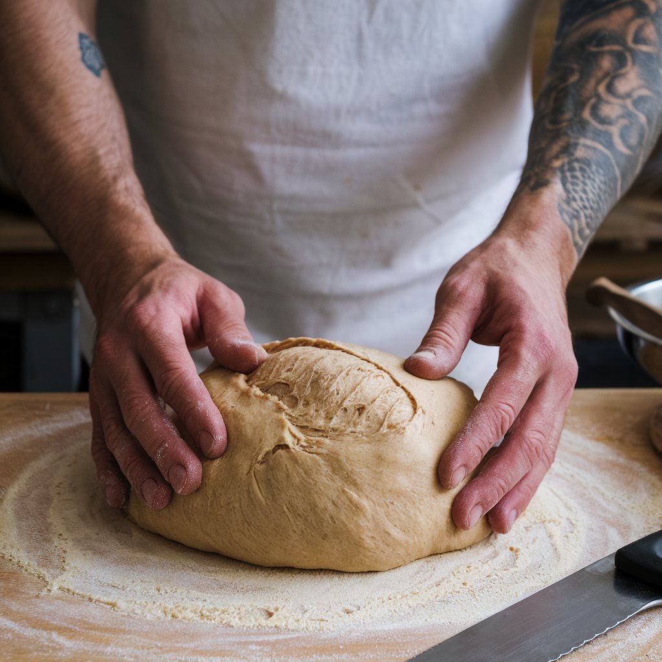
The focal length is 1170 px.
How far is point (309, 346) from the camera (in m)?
0.826
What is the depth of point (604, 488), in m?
0.853
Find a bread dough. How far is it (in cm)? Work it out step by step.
Pixel: (323, 463)
Edges: (130, 502), (463, 423)
Apparent size = √((463 − 130)² + (502 − 423)²) = 342 px
True size ≈ 22.0 cm
Distance from the camera = focal length × true size ÷ apparent size = 1170 × 22.0 ÷ 342 = 75.3 cm
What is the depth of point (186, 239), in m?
1.027
